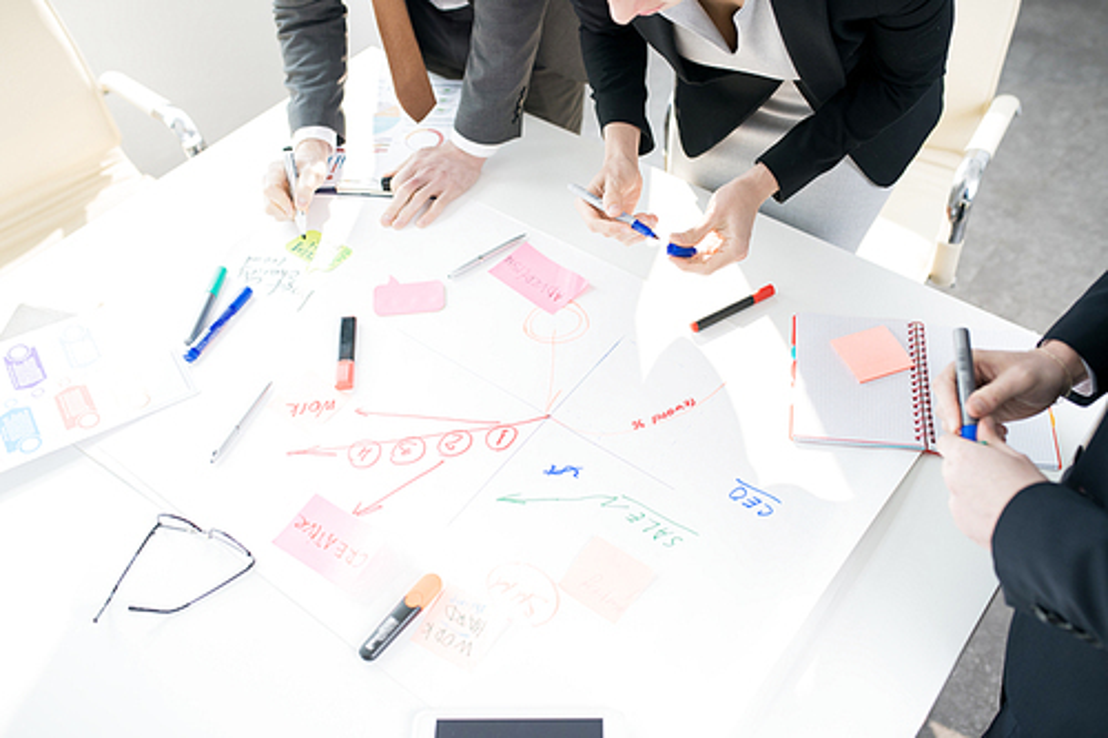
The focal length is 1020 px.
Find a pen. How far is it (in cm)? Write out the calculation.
Pixel: (630, 222)
Endpoints: (570, 187), (690, 255)
Size in the image = sqrt((690 - 570)^2 + (255 - 187)^2) = 138 px
Actual size ≈ 14.1 cm
Distance = focal length * actual size / size in the image = 1020 * 14.1 / 138 = 104.2 cm
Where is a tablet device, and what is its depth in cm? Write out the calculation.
Pixel: (519, 723)
Endpoints: (415, 723), (623, 723)
Size in the image = 623 - 415 = 208 px
Actual size ≈ 16.5 cm
Distance = focal length * actual size / size in the image = 1020 * 16.5 / 208 = 80.9 cm
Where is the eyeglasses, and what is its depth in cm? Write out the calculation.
Pixel: (189, 530)
Endpoints: (94, 619), (233, 539)
Size in the image = sqrt((233 - 94)^2 + (619 - 539)^2) = 160 px
Actual size ≈ 14.7 cm
Distance = focal length * actual size / size in the image = 1020 * 14.7 / 160 = 93.7 cm
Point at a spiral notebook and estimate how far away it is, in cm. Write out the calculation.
Pixel: (891, 391)
Endpoints: (794, 371), (1053, 419)
Size in the image = sqrt((1053 - 794)^2 + (419 - 371)^2) = 263 px
Actual size ≈ 25.0 cm
Distance = focal length * actual size / size in the image = 1020 * 25.0 / 263 = 97.0 cm
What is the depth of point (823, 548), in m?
0.882
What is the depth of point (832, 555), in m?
0.876
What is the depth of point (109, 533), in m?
0.934
